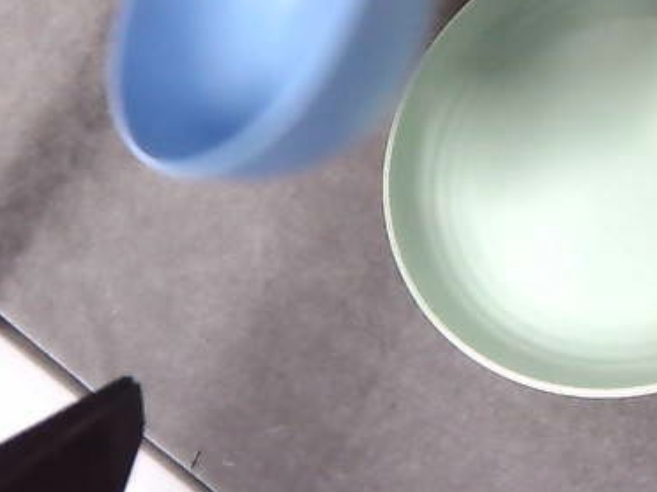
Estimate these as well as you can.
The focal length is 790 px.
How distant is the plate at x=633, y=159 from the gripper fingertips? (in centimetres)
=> 23.4 cm
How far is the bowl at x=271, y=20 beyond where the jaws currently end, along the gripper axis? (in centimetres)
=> 26.8 cm
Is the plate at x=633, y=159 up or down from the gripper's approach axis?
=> down
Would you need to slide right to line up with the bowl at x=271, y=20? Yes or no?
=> no
